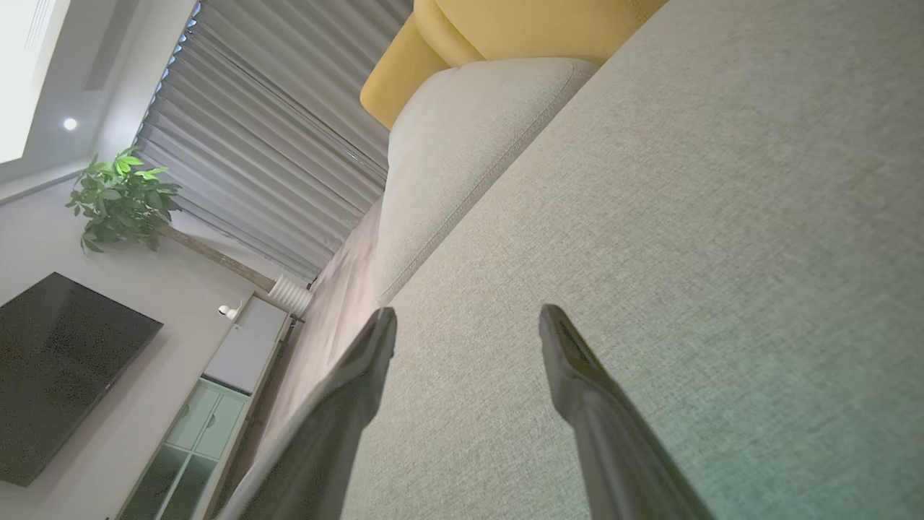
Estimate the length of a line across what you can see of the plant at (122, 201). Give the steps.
True span ≈ 71.4 cm
Endpoints: (121, 152), (124, 242)
Apparent span = √((124 - 121)² + (242 - 152)²) = 90 px
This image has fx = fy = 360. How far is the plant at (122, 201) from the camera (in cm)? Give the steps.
Depth = focal length · true span / apparent span = 360 · 71.4 / 90 = 285.6 cm
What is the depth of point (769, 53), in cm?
18.5
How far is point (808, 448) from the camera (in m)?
0.102
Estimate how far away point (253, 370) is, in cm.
243.7
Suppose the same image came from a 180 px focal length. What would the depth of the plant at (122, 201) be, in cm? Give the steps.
Depth = focal length · true span / apparent span = 180 · 71.4 / 90 = 142.8 cm
